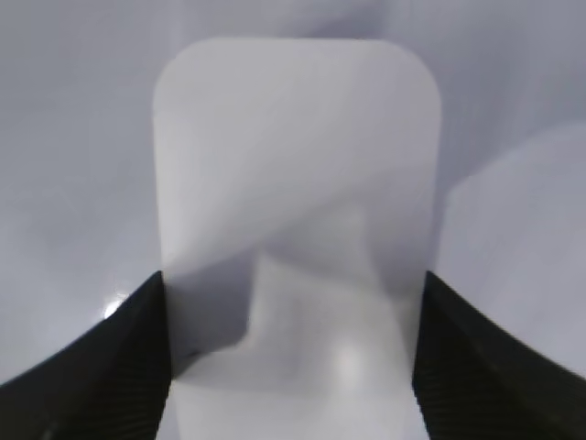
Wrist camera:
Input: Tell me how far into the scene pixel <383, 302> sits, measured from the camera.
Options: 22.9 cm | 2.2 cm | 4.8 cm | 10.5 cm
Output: 10.5 cm
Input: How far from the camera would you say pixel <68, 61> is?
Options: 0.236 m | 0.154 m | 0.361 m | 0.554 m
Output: 0.154 m
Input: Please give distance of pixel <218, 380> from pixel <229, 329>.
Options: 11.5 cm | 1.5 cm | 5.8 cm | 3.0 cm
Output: 1.5 cm
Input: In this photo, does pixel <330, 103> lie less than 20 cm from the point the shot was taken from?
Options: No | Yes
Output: Yes
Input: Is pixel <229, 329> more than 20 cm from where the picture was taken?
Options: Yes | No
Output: No
